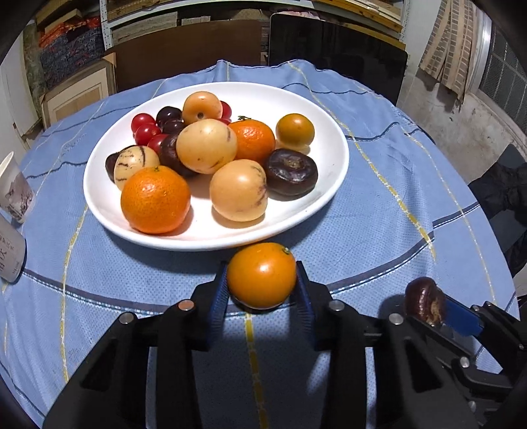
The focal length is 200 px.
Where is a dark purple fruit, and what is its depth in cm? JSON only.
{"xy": [291, 173], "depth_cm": 14.2}
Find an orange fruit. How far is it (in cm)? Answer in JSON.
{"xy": [156, 195], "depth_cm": 10.5}
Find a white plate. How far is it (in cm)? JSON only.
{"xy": [202, 231], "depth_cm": 13.5}
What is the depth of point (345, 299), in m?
0.12
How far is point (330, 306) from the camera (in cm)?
7.6
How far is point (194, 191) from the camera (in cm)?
15.8
